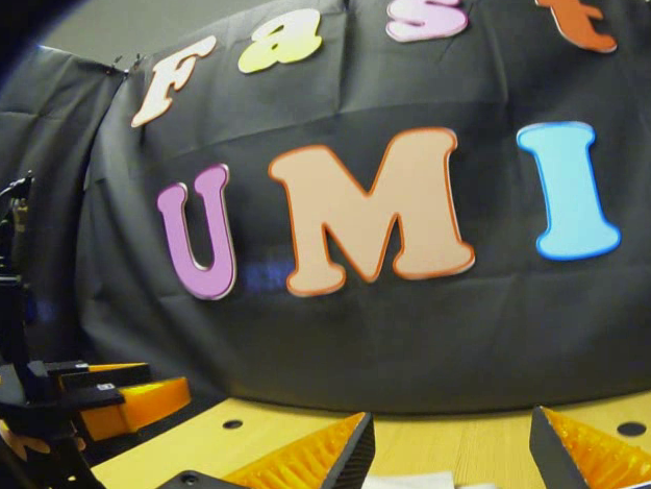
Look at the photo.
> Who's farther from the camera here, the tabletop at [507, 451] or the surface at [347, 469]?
the tabletop at [507, 451]
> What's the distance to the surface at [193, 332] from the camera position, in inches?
about 31.3 in
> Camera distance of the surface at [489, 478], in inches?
about 13.1 in
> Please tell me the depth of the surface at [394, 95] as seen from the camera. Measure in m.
about 0.612 m
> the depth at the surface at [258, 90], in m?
about 0.700 m
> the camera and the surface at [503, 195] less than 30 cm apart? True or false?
false
